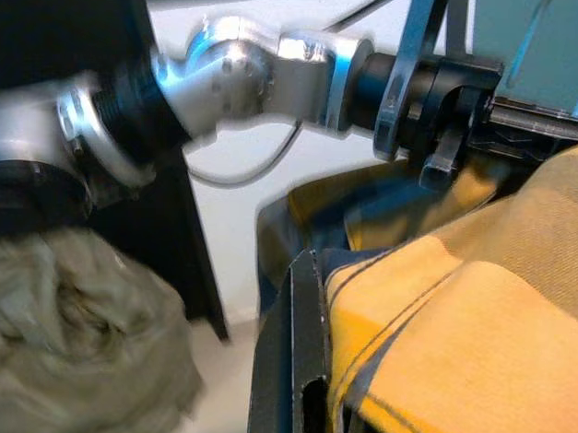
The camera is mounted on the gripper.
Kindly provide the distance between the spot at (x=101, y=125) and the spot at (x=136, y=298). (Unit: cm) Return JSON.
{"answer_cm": 69.0}
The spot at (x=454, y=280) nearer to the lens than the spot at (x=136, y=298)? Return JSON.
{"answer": true}
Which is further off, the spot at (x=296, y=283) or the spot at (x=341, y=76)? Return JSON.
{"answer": "spot at (x=341, y=76)"}
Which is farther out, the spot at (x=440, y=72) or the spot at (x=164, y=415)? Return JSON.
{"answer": "spot at (x=164, y=415)"}
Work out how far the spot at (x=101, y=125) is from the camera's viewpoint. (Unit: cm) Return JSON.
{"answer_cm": 23.5}
